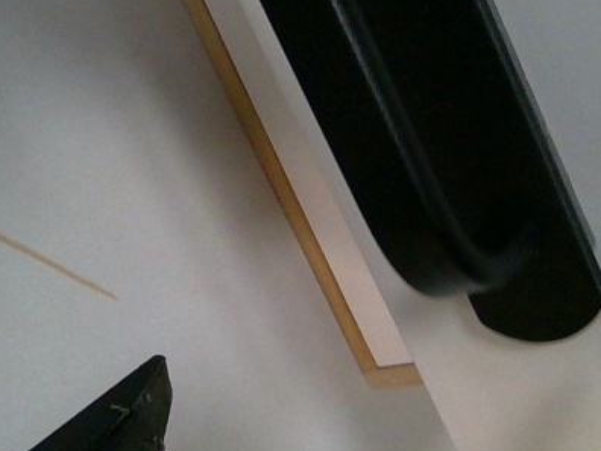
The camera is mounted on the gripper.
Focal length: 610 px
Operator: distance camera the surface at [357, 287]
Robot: About 291 mm
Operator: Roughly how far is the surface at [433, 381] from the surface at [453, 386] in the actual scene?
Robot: About 6 mm
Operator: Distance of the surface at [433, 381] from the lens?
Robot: About 151 mm
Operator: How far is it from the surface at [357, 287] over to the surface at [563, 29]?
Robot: About 199 mm
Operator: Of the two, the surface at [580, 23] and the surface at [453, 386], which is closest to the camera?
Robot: The surface at [580, 23]
